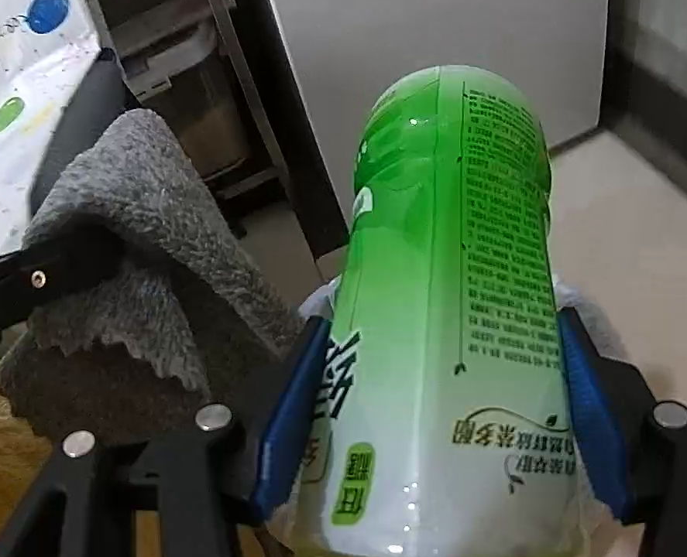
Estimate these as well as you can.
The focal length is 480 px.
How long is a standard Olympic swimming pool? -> 50 metres
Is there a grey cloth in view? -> Yes, a fuzzy grey cloth hangs on the left.
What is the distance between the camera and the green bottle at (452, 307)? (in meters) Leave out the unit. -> 0.097
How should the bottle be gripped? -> Hold it firmly around its sides, without squeezing so hard that the plastic dents.
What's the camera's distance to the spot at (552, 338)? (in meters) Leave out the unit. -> 0.098
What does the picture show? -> A gripper with blue pads holds a green and white labelled bottle above a pale floor, with a grey cloth to the left.
